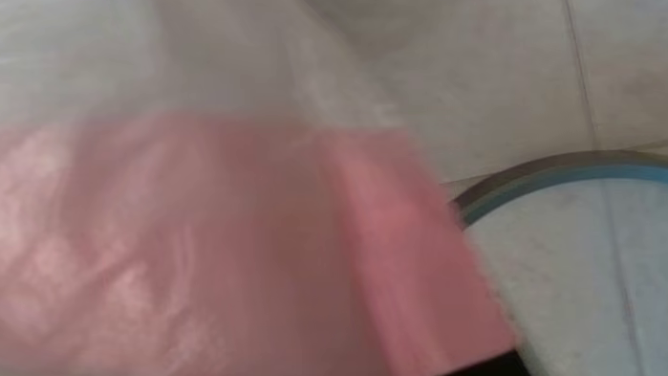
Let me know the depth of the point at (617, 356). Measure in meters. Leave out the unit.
0.365
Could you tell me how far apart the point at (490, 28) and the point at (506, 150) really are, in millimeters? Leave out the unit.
67
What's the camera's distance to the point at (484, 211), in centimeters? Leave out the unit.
35.1
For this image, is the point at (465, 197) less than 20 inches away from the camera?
Yes.
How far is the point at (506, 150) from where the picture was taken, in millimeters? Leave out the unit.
345
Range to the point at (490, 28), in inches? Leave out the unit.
13.0
